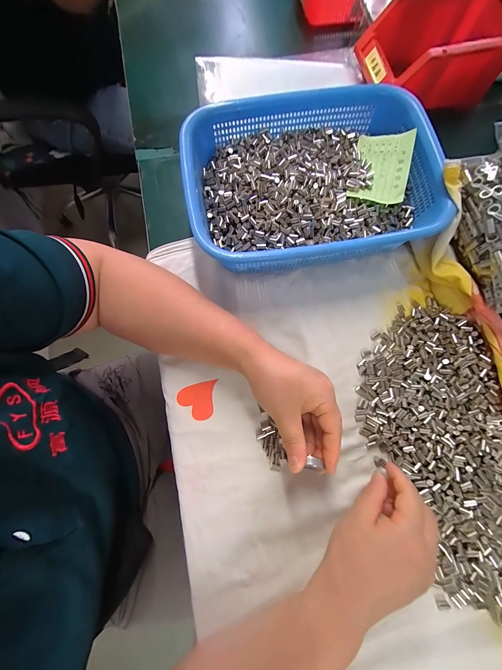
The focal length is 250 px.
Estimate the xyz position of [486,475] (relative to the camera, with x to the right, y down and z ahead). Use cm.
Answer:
(23.8, 14.2, 25.4)

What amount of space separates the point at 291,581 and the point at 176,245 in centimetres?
39.0

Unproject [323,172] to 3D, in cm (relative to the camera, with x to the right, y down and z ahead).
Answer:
(8.7, -19.5, 30.3)

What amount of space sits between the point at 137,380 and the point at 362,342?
375mm

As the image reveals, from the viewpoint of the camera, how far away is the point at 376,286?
0.319 meters

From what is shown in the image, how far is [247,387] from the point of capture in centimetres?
29.1

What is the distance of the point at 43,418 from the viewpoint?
0.199 m

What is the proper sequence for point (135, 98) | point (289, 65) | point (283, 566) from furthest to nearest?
1. point (135, 98)
2. point (289, 65)
3. point (283, 566)

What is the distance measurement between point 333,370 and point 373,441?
87 millimetres

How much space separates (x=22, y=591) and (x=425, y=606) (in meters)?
0.349

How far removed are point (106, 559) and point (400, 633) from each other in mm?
294

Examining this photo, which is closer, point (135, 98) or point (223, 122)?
point (223, 122)

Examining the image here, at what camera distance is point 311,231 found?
0.292m

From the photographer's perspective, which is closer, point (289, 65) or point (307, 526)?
point (307, 526)

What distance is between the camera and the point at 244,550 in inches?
10.04

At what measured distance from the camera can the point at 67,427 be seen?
0.714ft

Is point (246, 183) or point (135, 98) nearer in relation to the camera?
point (246, 183)

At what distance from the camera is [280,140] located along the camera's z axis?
12.48 inches

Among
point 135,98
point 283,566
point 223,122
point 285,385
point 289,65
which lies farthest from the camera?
point 135,98

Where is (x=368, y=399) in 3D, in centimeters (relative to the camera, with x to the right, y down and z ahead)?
(13.5, 7.4, 28.7)

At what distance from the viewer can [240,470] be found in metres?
0.274

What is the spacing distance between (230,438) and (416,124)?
0.422m

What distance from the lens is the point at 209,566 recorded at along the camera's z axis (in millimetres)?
251
